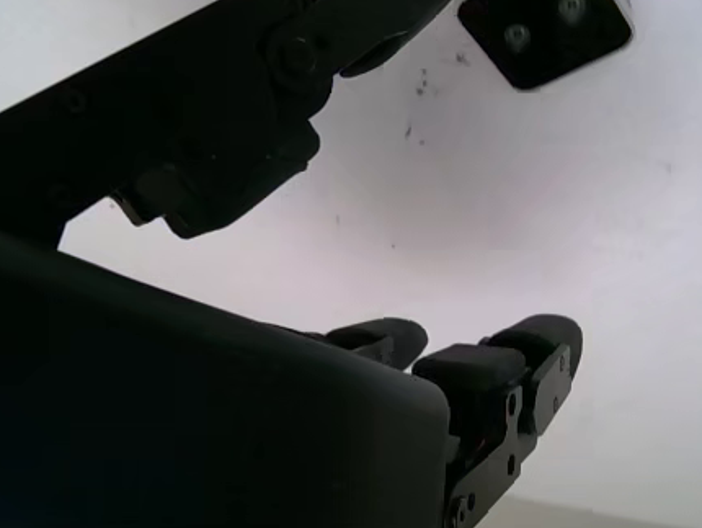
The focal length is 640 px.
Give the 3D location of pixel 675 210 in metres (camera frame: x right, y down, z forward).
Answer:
(0.139, -0.023, 0.264)

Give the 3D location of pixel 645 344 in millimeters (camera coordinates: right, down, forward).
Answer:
(171, 46, 363)

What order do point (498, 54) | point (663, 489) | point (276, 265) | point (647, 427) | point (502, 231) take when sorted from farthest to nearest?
1. point (663, 489)
2. point (647, 427)
3. point (276, 265)
4. point (502, 231)
5. point (498, 54)

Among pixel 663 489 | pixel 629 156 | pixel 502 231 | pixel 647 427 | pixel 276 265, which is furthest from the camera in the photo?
pixel 663 489

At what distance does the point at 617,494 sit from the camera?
0.614m

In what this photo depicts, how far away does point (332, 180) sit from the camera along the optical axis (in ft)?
0.965

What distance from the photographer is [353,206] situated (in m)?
0.308

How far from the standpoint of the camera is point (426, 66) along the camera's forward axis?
228 millimetres

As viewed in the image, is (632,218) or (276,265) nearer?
(632,218)

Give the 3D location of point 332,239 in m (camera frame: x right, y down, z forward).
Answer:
(-0.009, -0.013, 0.336)

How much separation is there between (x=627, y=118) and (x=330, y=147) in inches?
4.77

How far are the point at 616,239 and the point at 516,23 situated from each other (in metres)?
0.142

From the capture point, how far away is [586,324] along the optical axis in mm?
359

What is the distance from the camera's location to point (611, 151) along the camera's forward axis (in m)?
0.243

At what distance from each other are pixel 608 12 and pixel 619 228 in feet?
0.429

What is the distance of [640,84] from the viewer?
214 mm

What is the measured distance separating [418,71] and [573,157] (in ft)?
0.241

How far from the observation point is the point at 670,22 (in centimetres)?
19.2

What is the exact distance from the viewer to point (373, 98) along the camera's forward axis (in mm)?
247

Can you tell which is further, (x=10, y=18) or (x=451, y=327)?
(x=451, y=327)

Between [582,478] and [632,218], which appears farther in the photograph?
[582,478]

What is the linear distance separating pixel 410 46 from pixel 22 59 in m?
0.164

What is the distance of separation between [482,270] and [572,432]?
9.42 inches
